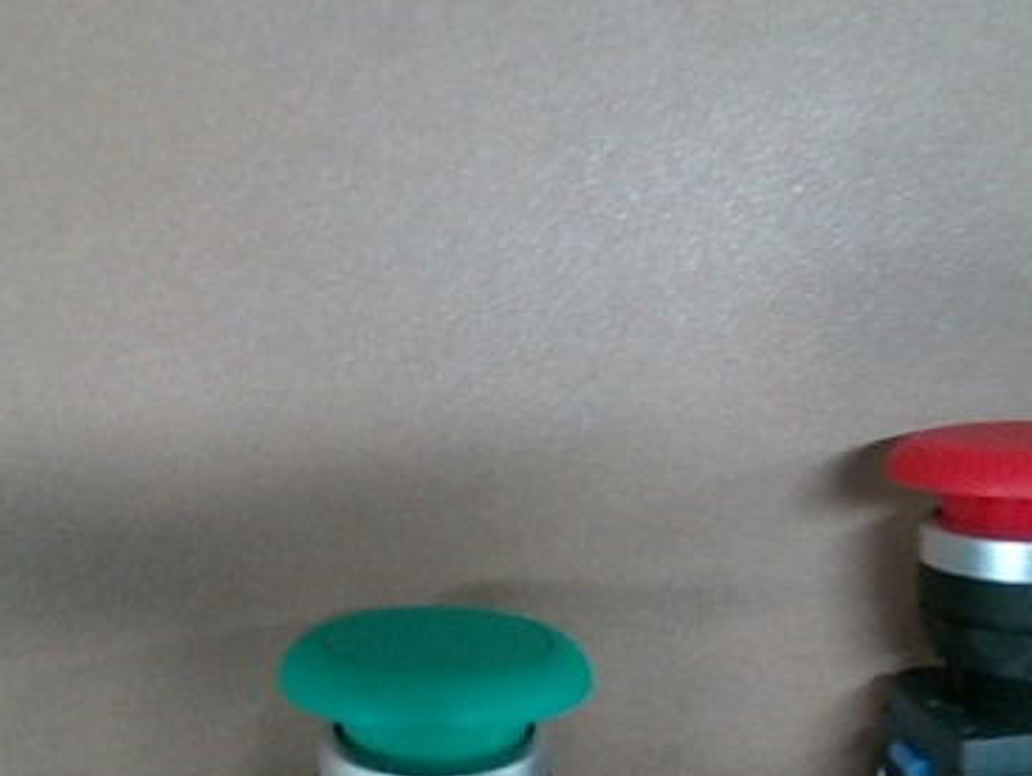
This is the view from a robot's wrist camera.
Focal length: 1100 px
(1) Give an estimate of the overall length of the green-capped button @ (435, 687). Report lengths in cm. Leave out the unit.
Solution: 3.7
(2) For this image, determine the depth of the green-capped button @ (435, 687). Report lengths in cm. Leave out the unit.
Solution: 12.5
